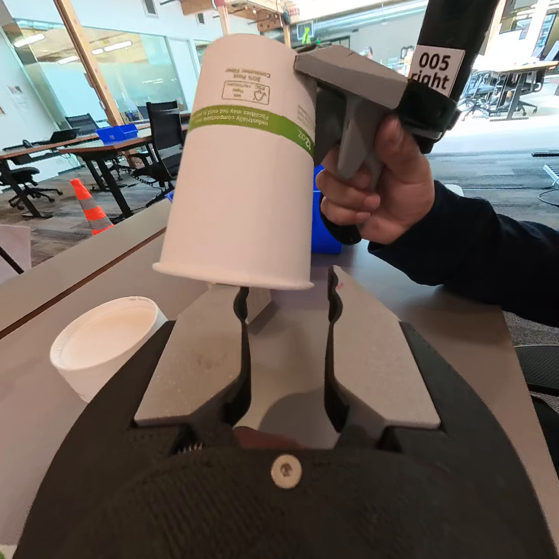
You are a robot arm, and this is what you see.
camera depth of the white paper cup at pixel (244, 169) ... 0.111 metres
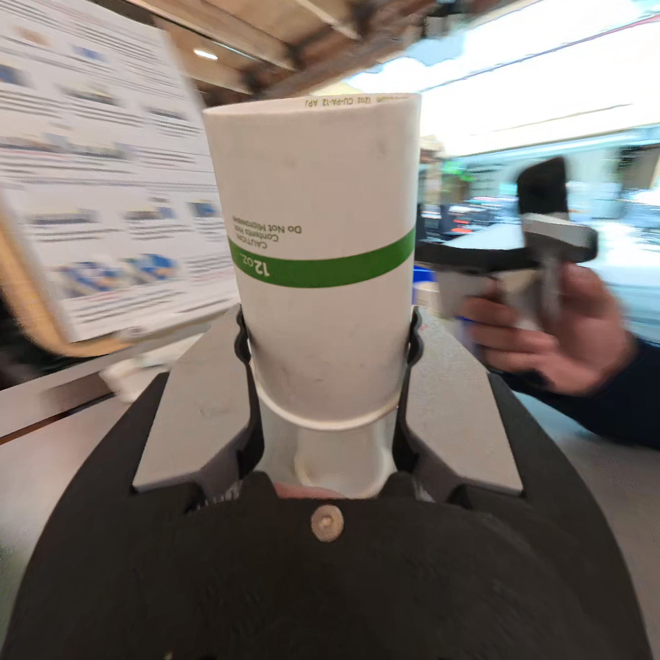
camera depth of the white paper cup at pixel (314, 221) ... 0.073 metres
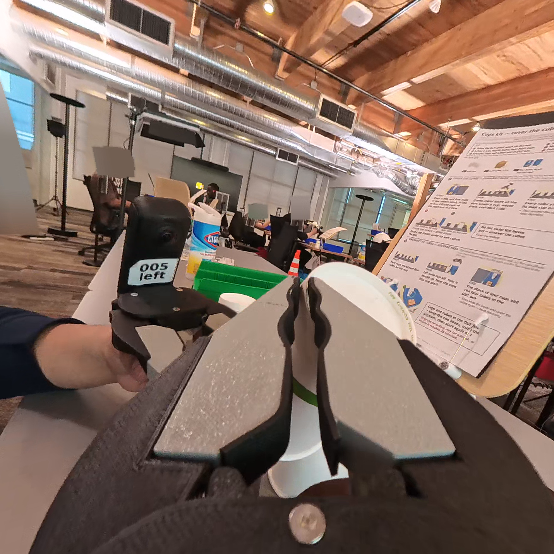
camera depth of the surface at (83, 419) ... 0.341 metres
